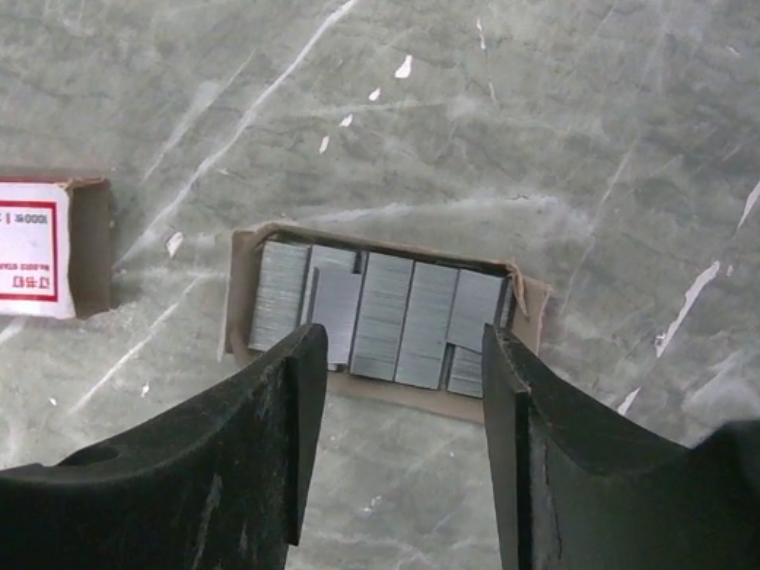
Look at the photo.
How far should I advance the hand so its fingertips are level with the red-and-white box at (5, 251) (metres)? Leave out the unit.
0.029
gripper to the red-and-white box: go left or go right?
left
